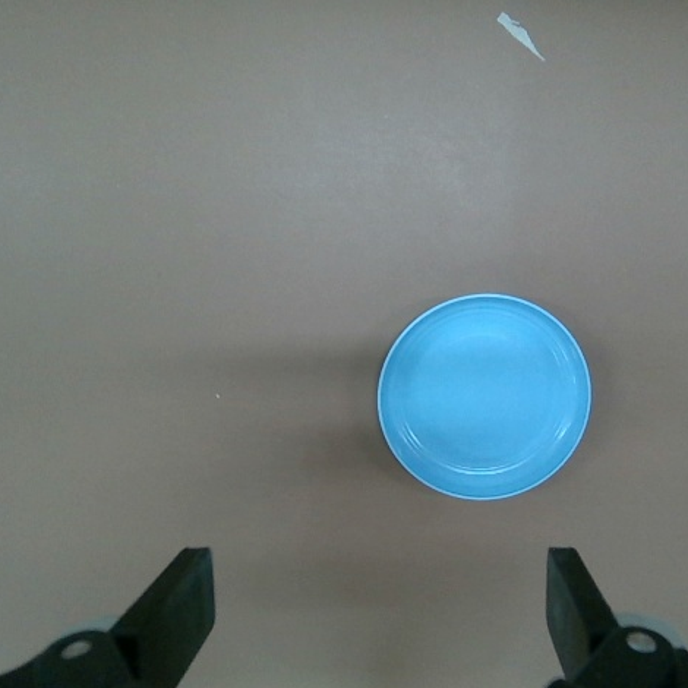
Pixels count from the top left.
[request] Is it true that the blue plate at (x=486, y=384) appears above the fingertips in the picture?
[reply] yes
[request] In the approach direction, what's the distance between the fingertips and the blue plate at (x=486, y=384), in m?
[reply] 0.374 m
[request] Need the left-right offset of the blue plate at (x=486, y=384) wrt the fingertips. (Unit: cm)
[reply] 7.5 cm right
